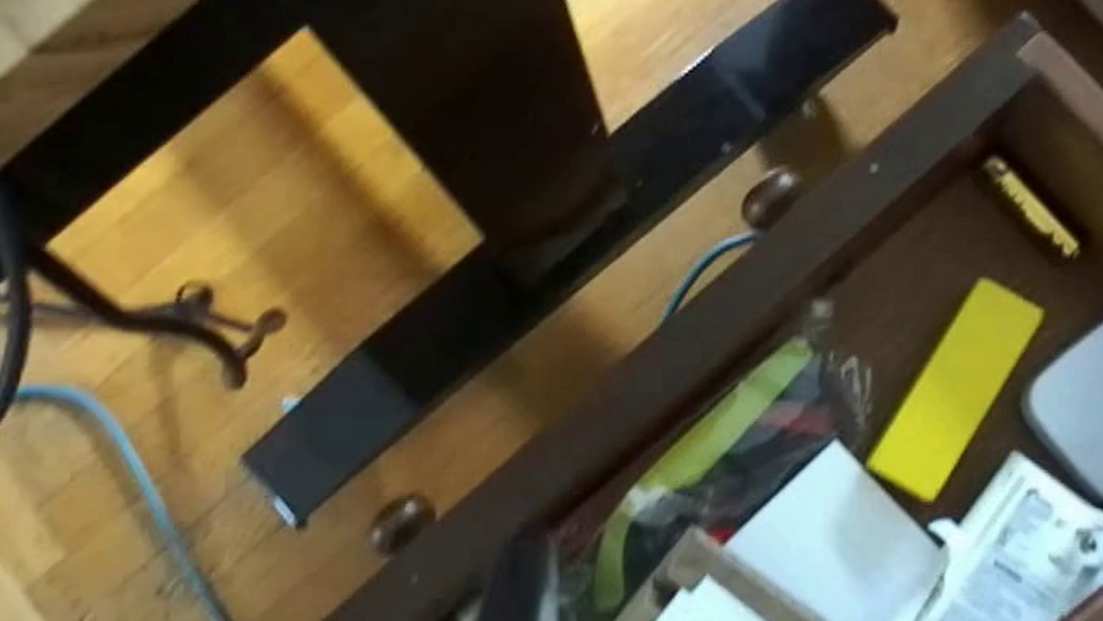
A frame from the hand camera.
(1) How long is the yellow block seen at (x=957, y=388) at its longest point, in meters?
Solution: About 0.087 meters
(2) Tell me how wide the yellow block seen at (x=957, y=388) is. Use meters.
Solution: About 0.030 meters
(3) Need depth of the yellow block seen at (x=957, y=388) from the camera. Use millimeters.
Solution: About 444 millimeters
